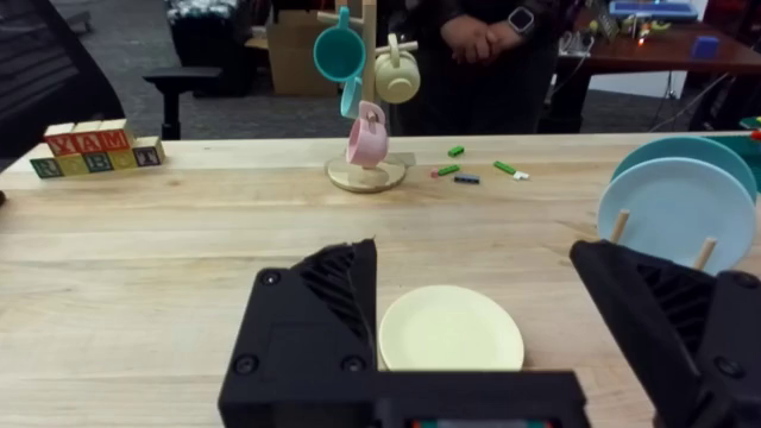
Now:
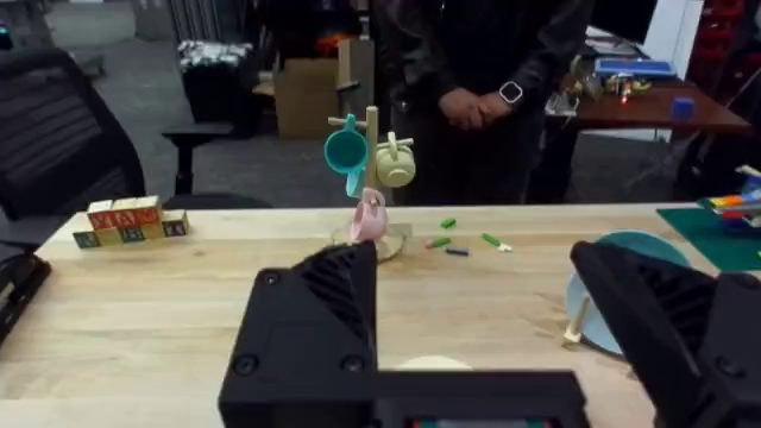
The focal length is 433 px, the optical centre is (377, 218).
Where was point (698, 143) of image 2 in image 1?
[713, 96]
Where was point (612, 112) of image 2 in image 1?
[629, 54]
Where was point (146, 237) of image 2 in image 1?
[115, 166]
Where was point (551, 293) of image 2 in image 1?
[574, 220]
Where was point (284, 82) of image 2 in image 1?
[278, 34]
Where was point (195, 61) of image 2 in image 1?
[183, 11]
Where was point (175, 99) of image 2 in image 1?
[165, 56]
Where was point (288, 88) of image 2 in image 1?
[282, 41]
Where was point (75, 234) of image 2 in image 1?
[33, 161]
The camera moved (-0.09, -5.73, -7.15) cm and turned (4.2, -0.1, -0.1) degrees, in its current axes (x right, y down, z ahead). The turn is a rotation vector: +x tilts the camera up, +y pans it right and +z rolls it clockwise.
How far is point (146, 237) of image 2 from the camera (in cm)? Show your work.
Match in image 1: (115, 166)
Lens distortion: small
Without the rotation = (115, 166) rotated by (-4.2, 0.1, 0.1) degrees = (118, 198)
Disparity in y = 198 - 237 = -39 px
Pixels from centre = 198 - 218 = -20 px
Depth = (focal length · move down - pixels from centre · move ahead) / disparity = (433 · (-5.73) - (-20) · (-7.15)) / (-39) = (-2481.09 - 143) / (-39) = -2624.09 / (-39) = 67.3 cm
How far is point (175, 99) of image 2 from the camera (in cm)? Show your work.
Match in image 1: (165, 56)
Lens distortion: small
Without the rotation = (165, 56) rotated by (-4.2, 0.1, 0.1) degrees = (171, 91)
Disparity in y = 91 - 99 = -8 px, too small to triangulate
Depth by eye ≈ 414.2 cm
